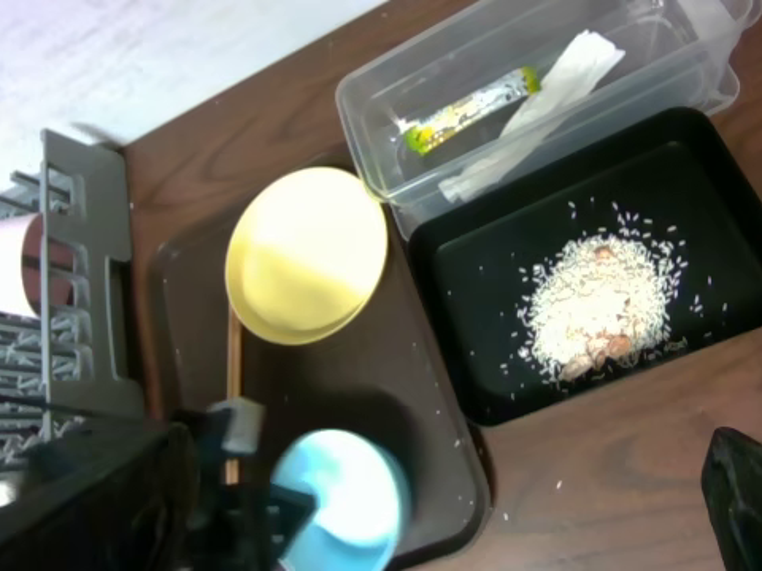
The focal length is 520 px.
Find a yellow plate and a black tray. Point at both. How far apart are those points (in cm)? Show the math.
Yellow plate: at (308, 245), depth ~ 53.9 cm
Black tray: at (661, 168), depth ~ 44.5 cm
Offset across the image ~ 33.5 cm
Depth offset = 53.9 - 44.5 = 9.4 cm
Straight-line distance = sqrt(offset across the image**2 + depth offset**2) = sqrt(33.5**2 + 9.4**2) = 34.8 cm
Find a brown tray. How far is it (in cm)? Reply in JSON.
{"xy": [361, 383], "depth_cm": 48.2}
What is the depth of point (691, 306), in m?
0.41
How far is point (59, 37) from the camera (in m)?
0.52
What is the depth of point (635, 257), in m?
0.43
